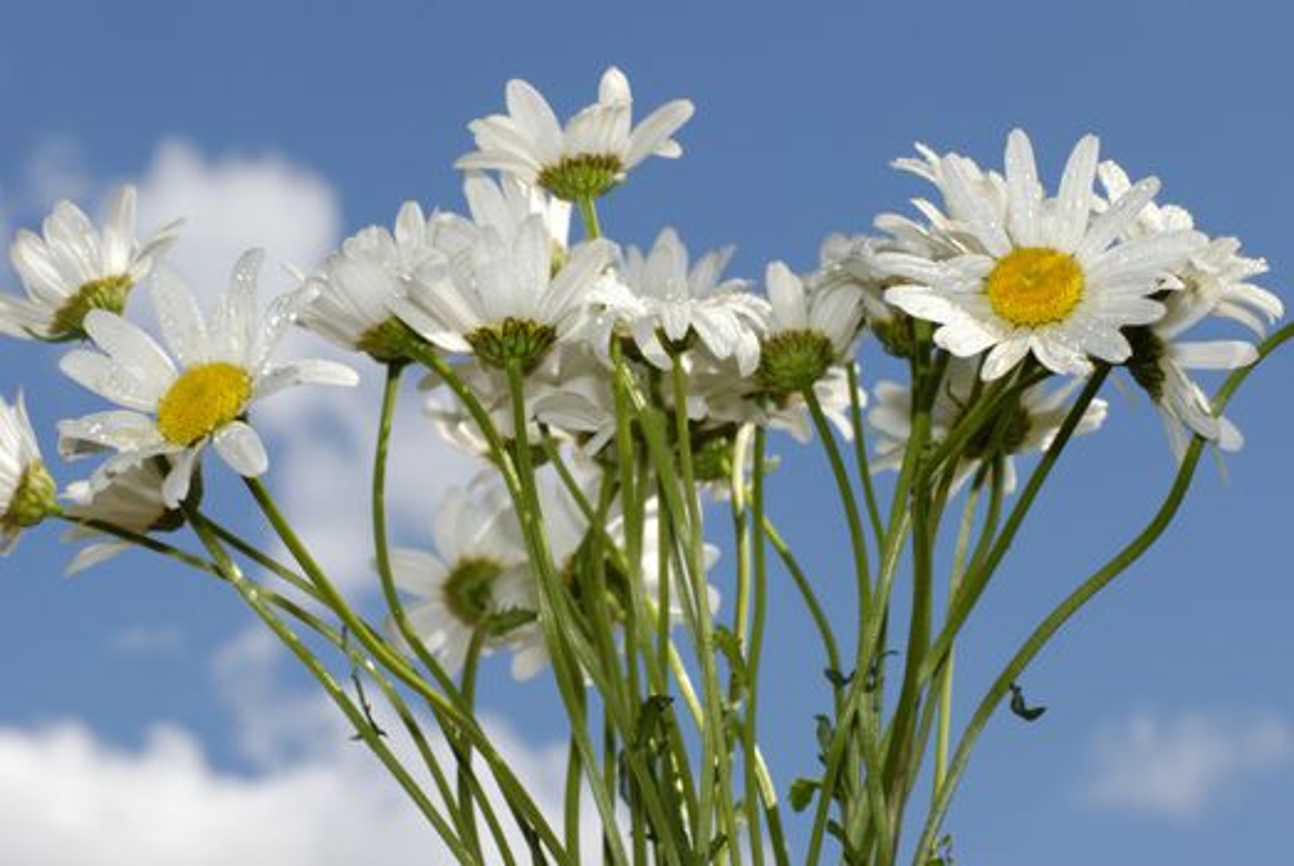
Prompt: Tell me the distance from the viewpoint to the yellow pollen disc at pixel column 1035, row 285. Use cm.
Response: About 46.7 cm.

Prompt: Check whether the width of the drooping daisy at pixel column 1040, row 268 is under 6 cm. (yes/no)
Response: Yes.

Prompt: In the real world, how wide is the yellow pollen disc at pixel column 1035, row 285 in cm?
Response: About 1.5 cm.

